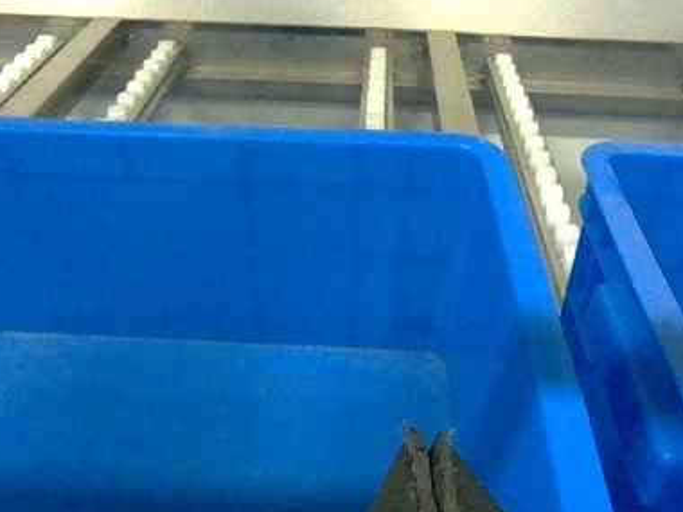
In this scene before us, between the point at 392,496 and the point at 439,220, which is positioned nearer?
the point at 392,496

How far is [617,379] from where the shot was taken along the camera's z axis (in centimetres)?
31.7

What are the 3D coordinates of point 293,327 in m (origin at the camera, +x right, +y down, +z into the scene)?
(-0.032, 0.049, 0.483)

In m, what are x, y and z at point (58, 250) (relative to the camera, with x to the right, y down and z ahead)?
(-0.178, -0.003, 0.457)

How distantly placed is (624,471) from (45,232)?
1.165ft

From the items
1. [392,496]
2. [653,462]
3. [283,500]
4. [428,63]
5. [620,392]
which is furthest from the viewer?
[428,63]

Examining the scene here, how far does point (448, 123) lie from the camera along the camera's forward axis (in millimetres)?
778

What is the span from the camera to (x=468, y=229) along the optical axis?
419 mm

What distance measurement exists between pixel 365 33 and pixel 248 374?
2.226 feet

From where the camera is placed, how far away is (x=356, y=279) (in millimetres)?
457

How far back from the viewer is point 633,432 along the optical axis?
29.0 centimetres

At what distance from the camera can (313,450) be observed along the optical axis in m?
0.425

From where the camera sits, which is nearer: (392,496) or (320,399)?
(392,496)

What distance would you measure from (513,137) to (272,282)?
1.574 feet

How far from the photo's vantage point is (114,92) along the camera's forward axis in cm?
99.1

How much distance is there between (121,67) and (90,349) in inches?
24.70

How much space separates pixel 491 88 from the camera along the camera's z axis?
96.2cm
